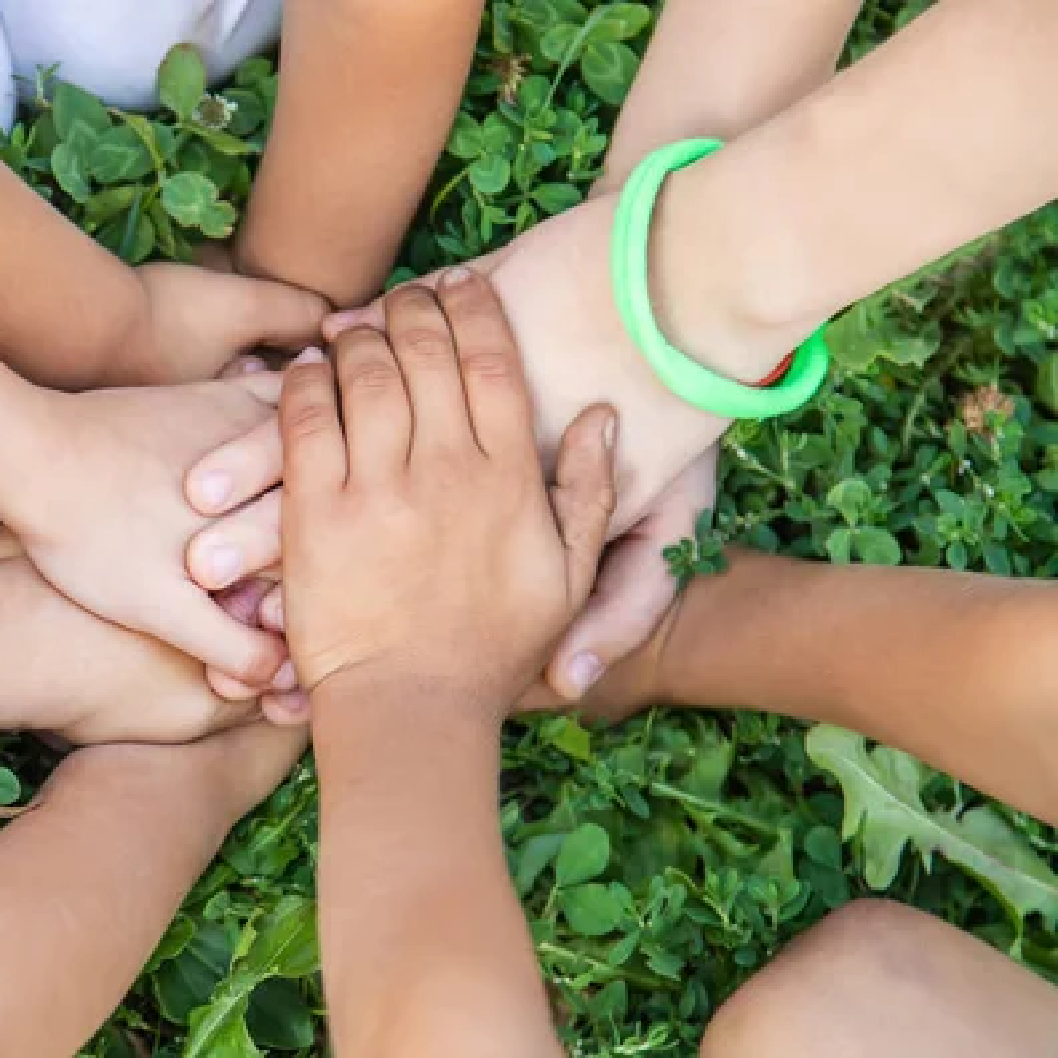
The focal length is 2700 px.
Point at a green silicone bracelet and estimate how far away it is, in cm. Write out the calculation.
Position in the image: (645, 319)
Edge pixels: (623, 191), (760, 418)
Size in the image = √((760 − 623)² + (418 − 191)²) = 265 px
Physical size ≈ 6.0 cm
Depth = focal length × physical size ÷ size in the image = 2700 × 6.0 ÷ 265 = 61.1 cm
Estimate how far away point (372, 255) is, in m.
0.673
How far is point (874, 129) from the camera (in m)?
0.559
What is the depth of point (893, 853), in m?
0.638
